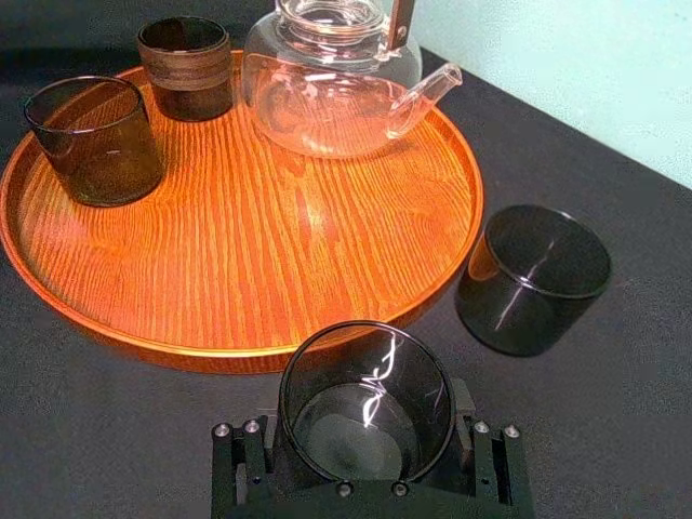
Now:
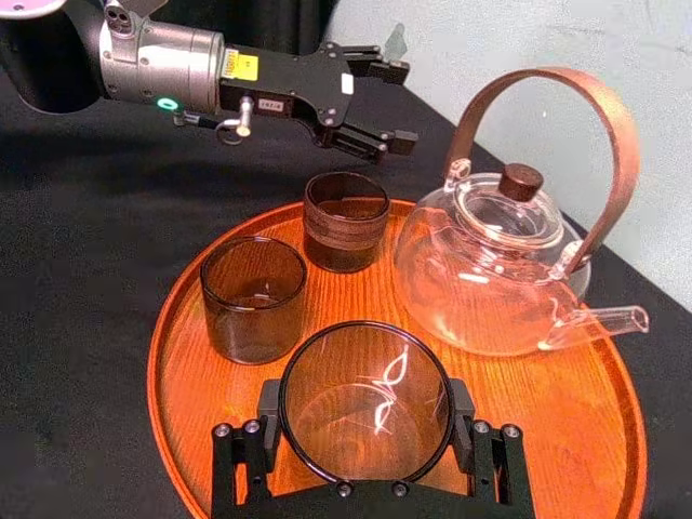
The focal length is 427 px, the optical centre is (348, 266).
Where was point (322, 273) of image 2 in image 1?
[180, 124]
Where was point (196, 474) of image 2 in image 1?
[75, 295]
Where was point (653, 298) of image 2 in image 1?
[496, 97]
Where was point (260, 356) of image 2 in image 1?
[121, 193]
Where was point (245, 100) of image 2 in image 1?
out of view
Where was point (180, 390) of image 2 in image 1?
[44, 239]
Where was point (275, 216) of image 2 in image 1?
hidden
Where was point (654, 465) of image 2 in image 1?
[495, 212]
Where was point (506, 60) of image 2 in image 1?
out of view
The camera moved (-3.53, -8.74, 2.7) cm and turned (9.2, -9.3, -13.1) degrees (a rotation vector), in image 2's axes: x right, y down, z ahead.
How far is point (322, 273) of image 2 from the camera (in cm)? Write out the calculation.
In image 1: (180, 124)
Lens distortion: small
Corrected for the turn = (180, 124) rotated by (-9.2, 9.3, 13.1) degrees = (286, 177)
Parallax in y = 177 − 273 = -96 px
Pixels from centre = 177 − 266 = -89 px
Depth = (focal length × move down − pixels from centre × move ahead) ÷ parallax = (427 × (-8.74) − (-89) × 2.7) ÷ (-96) = (-3731.98 − (-240.3)) ÷ (-96) = -3491.68 ÷ (-96) = 36.4 cm
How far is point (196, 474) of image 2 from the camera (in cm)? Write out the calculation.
In image 1: (75, 295)
Lens distortion: small
Corrected for the turn = (75, 295) rotated by (-9.2, 9.3, 13.1) degrees = (154, 308)
Parallax in y = 308 − 474 = -166 px
Pixels from centre = 308 − 266 = 42 px
Depth = (focal length × move down − pixels from centre × move ahead) ÷ parallax = (427 × (-8.74) − 42 × 2.7) ÷ (-166) = (-3731.98 − 113.4) ÷ (-166) = -3845.38 ÷ (-166) = 23.2 cm
